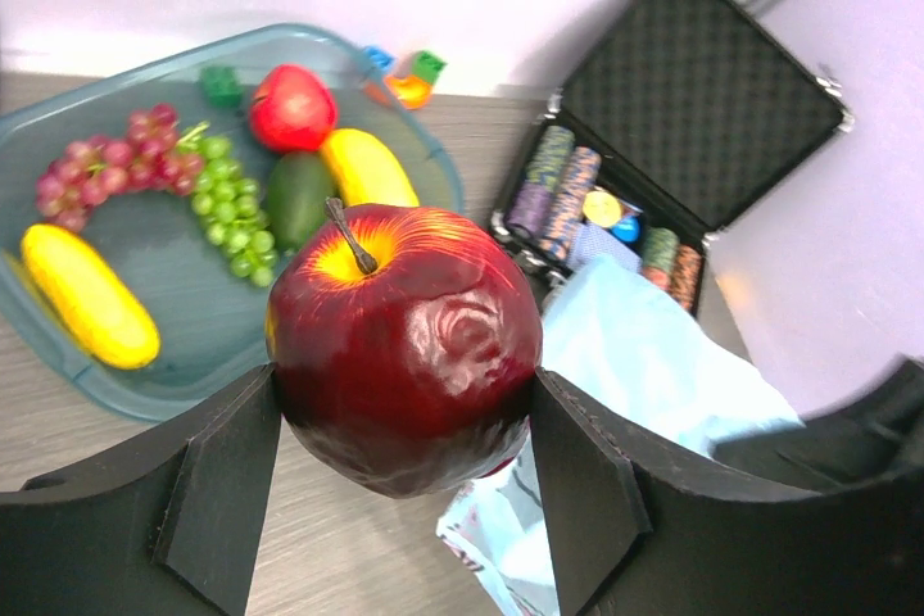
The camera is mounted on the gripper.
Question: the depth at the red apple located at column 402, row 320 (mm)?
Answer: 119 millimeters

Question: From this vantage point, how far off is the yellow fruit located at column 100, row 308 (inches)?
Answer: 15.4 inches

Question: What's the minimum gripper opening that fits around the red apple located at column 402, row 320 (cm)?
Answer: 6.6 centimeters

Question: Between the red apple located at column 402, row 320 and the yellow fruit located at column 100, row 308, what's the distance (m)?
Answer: 0.348 meters

